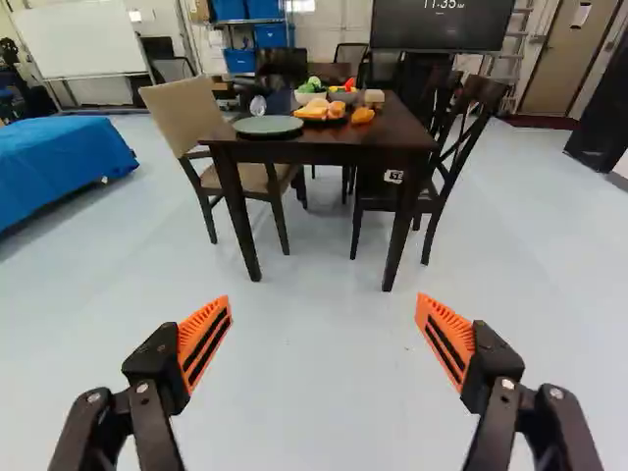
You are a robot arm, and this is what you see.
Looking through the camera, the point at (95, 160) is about 184.2 cm away.
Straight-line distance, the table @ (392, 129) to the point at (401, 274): 70.2 cm.
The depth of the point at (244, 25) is 336.0 cm.
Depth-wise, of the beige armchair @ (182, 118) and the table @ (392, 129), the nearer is the table.
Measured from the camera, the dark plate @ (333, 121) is 91.7 cm away.
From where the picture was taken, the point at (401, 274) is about 122.1 cm away.
